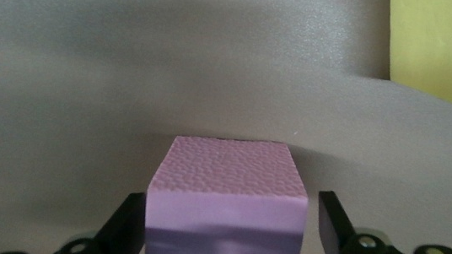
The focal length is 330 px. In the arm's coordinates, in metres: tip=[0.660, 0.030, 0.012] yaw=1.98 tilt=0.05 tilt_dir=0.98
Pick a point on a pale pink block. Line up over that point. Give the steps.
Pale pink block: at (225, 194)
Spot straight below the gripper: (233, 199)
Gap right in the image ~ -0.001 m
Gap up in the image ~ 0.027 m
Image right, in the arm's axes = (cos(yaw), sin(yaw)) = (cos(1.98), sin(1.98)) = (-0.398, 0.917)
Image up, in the arm's axes = (-sin(yaw), cos(yaw)) = (-0.917, -0.398)
Move = gap right * image right + gap up * image up = -0.001 * (-0.398, 0.917) + 0.027 * (-0.917, -0.398) = (-0.024, -0.012) m
Target = tip + move = (0.660, 0.030) + (-0.024, -0.012) = (0.636, 0.018) m
Length of the move = sqrt((-0.024)**2 + (-0.012)**2) = 0.027 m
Lined up before moving (within 0.02 m)? 0.027 >= 0.02, so no
